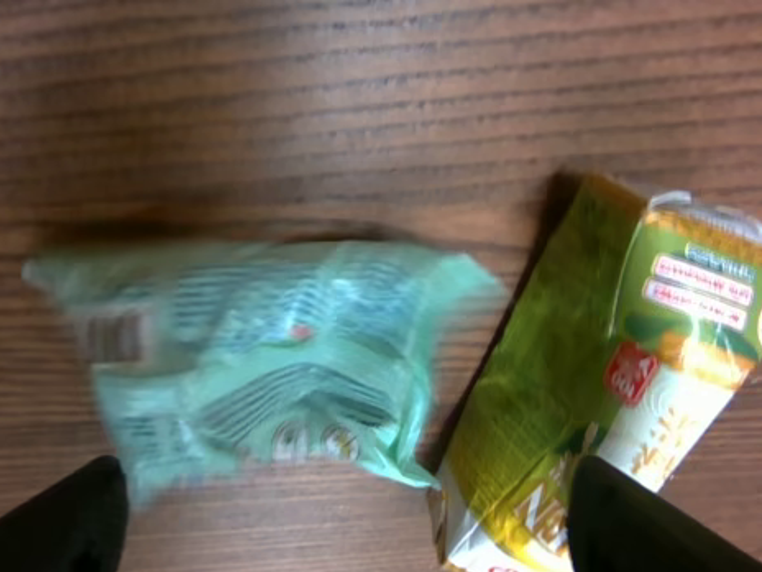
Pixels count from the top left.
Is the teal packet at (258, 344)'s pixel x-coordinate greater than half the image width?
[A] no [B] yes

A

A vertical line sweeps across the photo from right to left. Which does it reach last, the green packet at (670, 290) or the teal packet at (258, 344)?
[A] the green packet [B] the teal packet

B

